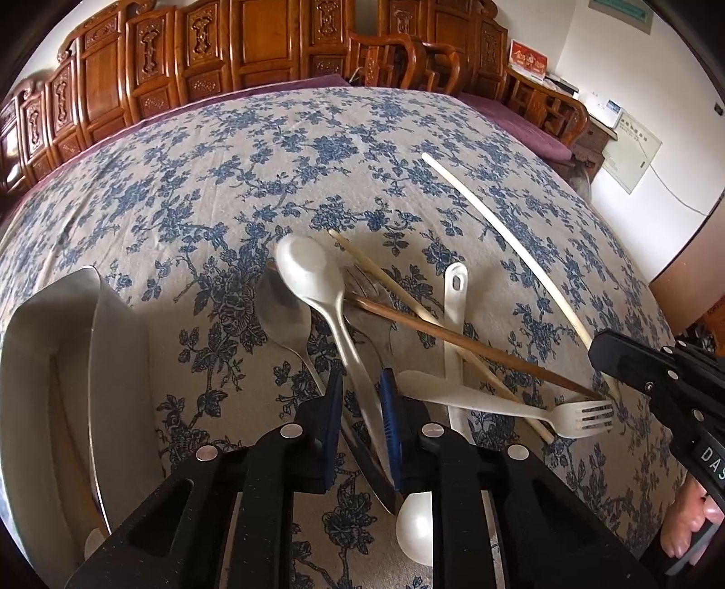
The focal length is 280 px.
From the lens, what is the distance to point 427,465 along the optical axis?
6.8cm

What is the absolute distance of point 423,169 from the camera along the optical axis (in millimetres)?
257

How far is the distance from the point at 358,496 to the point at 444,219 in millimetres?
205

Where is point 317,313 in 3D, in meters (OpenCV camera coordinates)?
(-0.025, 0.003, 0.157)

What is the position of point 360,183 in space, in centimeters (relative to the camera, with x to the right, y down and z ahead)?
(-0.1, -11.0, 22.8)

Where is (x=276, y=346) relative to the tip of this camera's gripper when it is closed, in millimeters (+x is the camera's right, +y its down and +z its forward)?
(-46, -14, 14)

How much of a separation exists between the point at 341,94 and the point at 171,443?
53.8 centimetres

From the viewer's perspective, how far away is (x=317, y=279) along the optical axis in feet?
0.441

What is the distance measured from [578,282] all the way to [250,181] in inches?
12.46

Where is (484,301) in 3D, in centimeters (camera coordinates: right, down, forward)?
(8.2, -0.5, 17.5)

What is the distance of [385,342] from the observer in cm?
15.3

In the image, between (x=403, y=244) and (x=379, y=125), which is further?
(x=379, y=125)

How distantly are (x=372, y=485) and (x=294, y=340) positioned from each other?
8.5 centimetres

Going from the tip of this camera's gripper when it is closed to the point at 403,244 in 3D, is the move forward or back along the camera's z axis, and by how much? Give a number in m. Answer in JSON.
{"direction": "forward", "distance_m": 0.063}

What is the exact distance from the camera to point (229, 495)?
0.060 m

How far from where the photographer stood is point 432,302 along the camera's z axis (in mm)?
170

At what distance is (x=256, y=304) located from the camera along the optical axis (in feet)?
0.504

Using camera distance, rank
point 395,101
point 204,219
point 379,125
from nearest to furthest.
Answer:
1. point 204,219
2. point 379,125
3. point 395,101

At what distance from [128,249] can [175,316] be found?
10.0 cm

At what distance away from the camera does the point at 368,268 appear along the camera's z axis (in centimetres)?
17.6

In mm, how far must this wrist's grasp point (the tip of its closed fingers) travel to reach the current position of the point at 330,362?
22

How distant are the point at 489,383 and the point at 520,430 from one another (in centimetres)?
3.5

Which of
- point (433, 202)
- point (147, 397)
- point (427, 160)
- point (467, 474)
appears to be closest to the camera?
point (467, 474)

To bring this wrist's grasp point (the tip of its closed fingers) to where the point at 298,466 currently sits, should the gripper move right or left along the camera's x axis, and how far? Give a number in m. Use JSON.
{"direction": "left", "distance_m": 0.018}

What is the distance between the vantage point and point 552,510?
4.2 centimetres

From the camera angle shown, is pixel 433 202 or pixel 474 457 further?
pixel 433 202

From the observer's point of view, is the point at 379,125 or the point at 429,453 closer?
the point at 429,453
